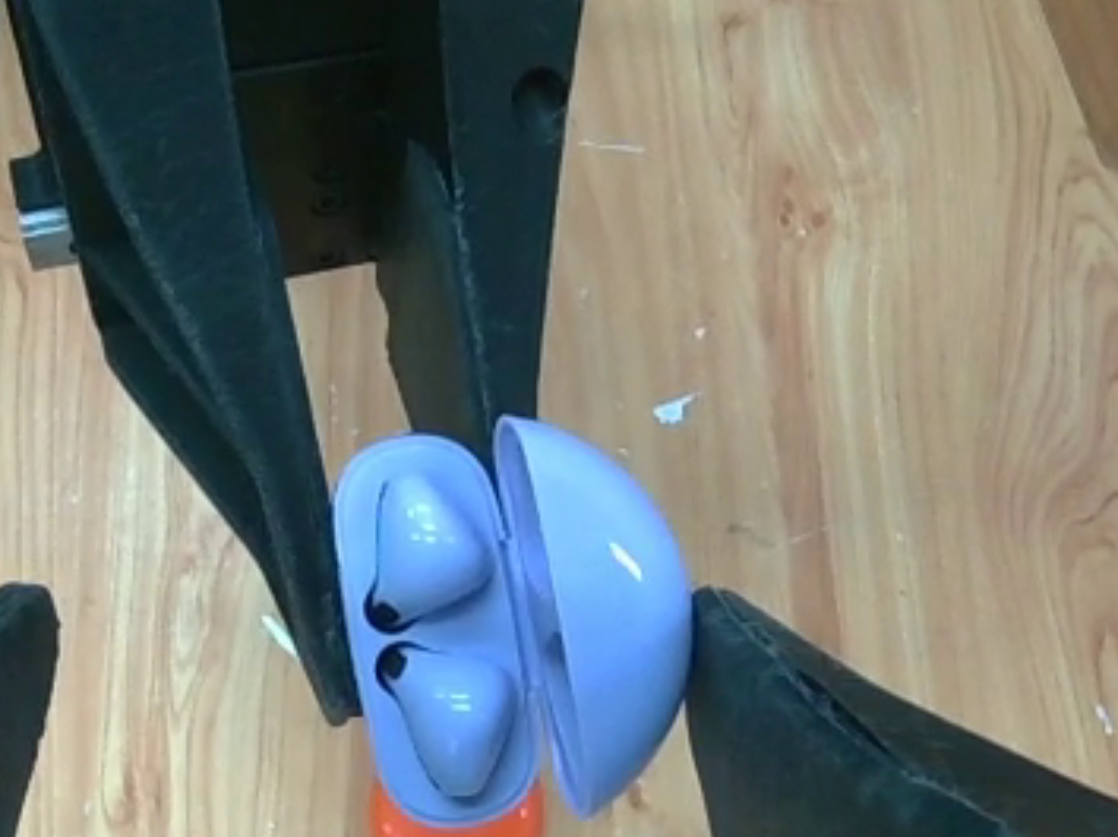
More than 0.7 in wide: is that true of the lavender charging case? Yes
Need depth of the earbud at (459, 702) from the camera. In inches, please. Estimated at 5.6 in.
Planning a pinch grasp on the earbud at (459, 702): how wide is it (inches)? The earbud at (459, 702): about 0.5 in.
